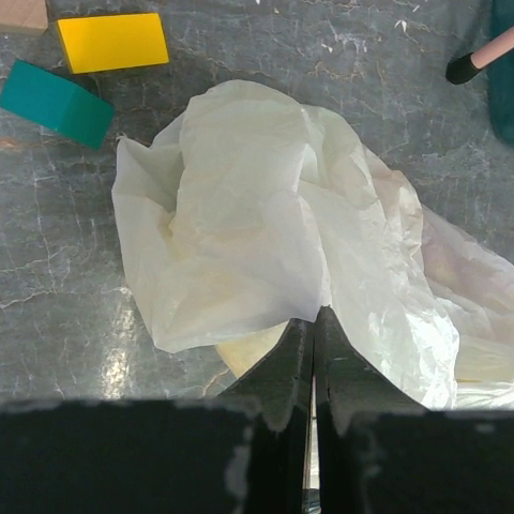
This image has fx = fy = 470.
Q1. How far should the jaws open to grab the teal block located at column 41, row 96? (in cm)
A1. ~2.5 centimeters

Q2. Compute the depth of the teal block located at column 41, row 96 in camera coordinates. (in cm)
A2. ~22.6 centimeters

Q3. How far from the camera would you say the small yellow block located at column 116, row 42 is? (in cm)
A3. ~23.8 centimeters

